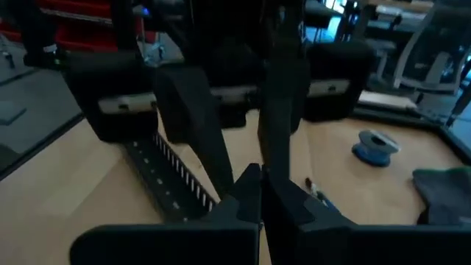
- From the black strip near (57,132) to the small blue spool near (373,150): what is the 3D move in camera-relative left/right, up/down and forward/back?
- right by 54.1 cm; down by 3.1 cm; forward by 1.7 cm
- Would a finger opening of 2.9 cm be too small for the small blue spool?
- yes
